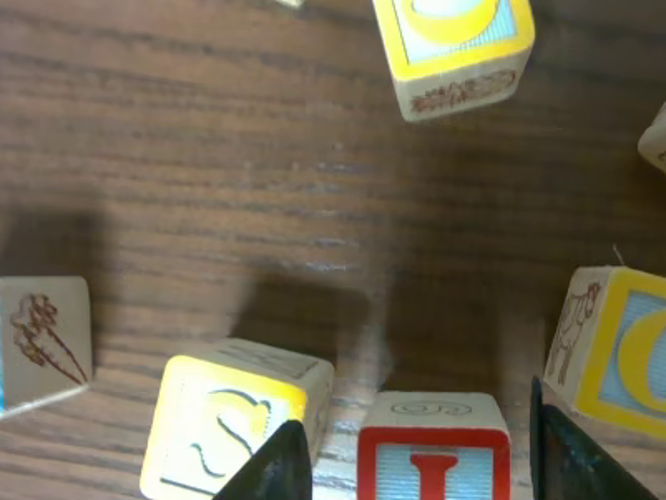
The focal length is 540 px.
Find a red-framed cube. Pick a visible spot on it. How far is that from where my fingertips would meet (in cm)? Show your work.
Where the fingertips would meet: pixel (405, 461), depth ≈ 9.5 cm
Red-framed cube: pixel (435, 441), depth ≈ 10.5 cm
Forward = object depth − fingertip depth = 10.5 − 9.5 = 1.0 cm
Right of the fingertips ≈ 0.6 cm
Down from the fingertips ≈ 0.0 cm
Total distance = √(forward² + right² + down²) = √(1.0² + 0.6² + 0.0²) = 1.2 cm
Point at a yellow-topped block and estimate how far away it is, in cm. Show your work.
Location: (454, 15)
Edges: (384, 46), (529, 10)
Size in pixels = √((529 − 384)² + (46 − 10)²) = 149 px
Actual size ≈ 2.9 cm
Distance = focal length × actual size / size in pixels = 540 × 2.9 / 149 = 10.5 cm
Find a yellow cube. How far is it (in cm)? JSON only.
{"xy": [650, 356], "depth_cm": 10.3}
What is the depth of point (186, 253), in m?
0.140
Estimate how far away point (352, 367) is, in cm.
13.7
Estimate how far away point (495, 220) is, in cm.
13.6
